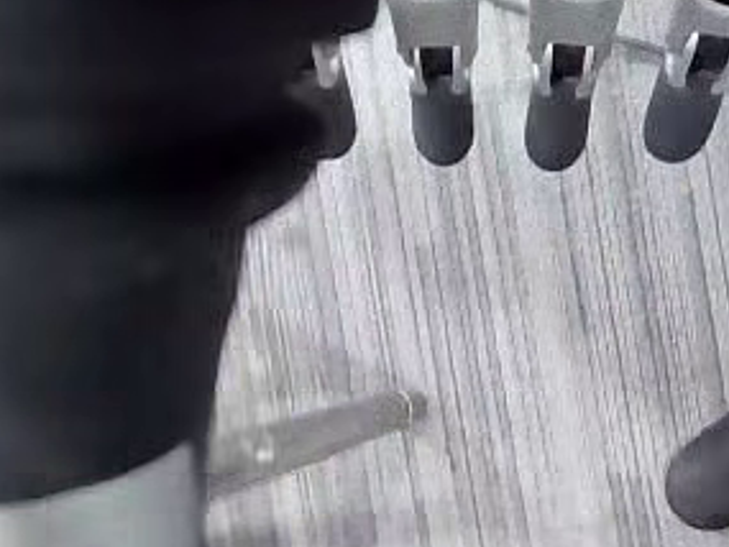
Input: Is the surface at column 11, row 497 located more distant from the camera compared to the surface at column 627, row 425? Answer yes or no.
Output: No.
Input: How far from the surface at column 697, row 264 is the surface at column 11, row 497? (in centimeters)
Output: 58 cm
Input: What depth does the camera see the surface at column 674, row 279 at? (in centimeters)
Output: 58 cm, roughly.
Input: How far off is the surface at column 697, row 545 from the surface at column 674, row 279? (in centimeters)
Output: About 21 cm.
